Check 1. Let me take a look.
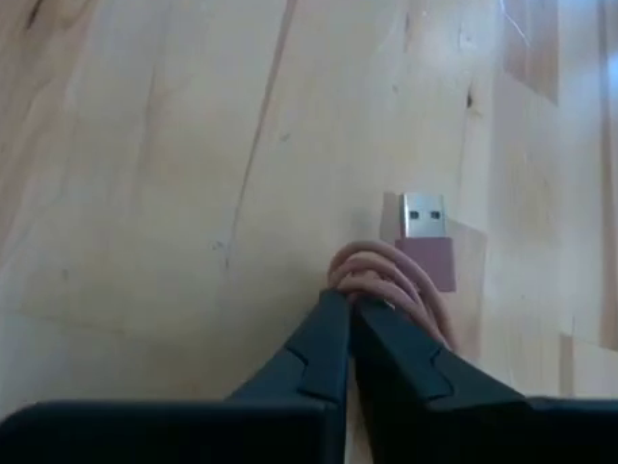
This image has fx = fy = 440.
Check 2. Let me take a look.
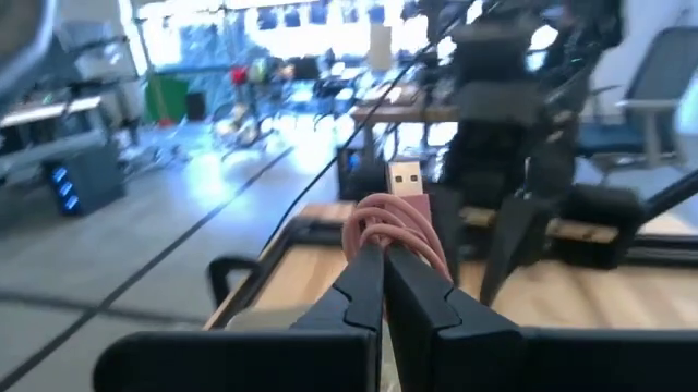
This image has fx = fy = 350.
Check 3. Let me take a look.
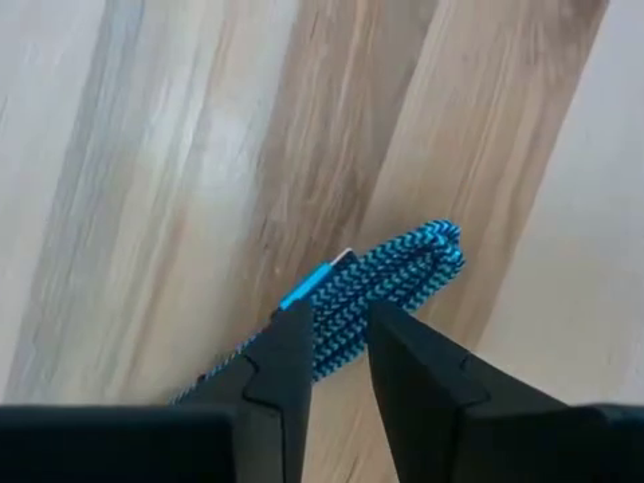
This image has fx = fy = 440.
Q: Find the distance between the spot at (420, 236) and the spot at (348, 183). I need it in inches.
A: 1.0
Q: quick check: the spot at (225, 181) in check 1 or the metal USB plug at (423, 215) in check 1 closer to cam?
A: spot at (225, 181) in check 1
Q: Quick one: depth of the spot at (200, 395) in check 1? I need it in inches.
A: 3.8
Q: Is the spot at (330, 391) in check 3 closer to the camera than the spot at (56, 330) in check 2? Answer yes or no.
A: yes
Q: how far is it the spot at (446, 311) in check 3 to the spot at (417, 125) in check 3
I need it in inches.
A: 2.1
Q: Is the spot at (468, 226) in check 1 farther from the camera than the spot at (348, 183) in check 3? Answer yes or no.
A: yes
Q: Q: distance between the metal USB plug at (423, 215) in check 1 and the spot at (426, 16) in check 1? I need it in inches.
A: 3.2
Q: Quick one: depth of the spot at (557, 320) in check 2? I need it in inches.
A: 18.1
